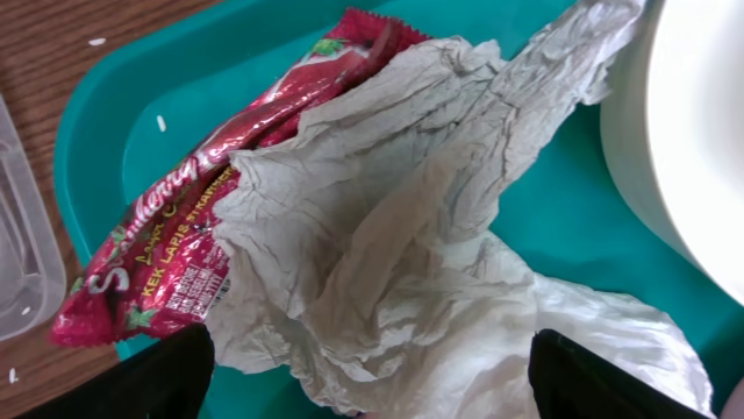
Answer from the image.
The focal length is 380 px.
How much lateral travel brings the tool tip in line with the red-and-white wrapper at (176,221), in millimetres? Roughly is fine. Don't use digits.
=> Left sixty-two millimetres.
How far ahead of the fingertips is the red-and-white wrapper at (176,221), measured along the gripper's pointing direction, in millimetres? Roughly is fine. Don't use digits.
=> Thirty-five millimetres.
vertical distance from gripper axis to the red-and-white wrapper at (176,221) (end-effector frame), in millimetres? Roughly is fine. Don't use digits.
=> Up seventeen millimetres.
